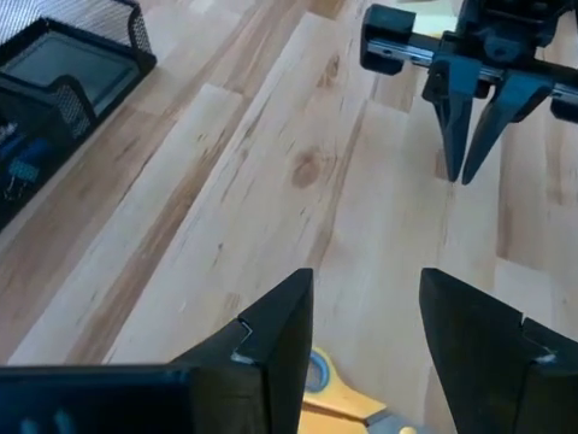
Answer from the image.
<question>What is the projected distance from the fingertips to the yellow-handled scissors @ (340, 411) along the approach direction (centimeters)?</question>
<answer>7.5 centimeters.</answer>
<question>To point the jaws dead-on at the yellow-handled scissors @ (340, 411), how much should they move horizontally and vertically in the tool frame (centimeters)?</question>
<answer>Left: 0.9 centimeters and down: 12.4 centimeters.</answer>
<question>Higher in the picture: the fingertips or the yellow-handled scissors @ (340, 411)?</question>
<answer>The fingertips.</answer>
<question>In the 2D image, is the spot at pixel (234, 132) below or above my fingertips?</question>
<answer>Above.</answer>
